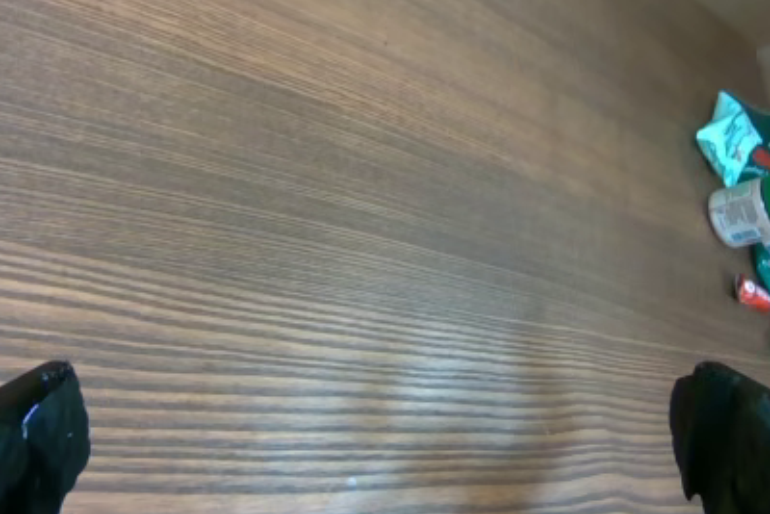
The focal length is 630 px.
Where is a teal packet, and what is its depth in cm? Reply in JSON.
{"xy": [744, 137], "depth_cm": 76.0}
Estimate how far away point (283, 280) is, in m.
0.337
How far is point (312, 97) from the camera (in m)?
0.390
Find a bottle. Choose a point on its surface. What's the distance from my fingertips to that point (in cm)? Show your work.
Where the fingertips would meet: at (382, 395), depth: about 9.5 cm
Bottle: at (761, 212), depth: about 65.4 cm
Ahead = object depth - fingertip depth = 65.4 - 9.5 = 55.9 cm
Right of the fingertips: about 39.4 cm
Down from the fingertips: about 0.6 cm
Distance = sqrt(ahead^2 + right^2 + down^2) = sqrt(55.9^2 + 39.4^2 + 0.6^2) = 68.4 cm
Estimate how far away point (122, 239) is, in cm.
29.1
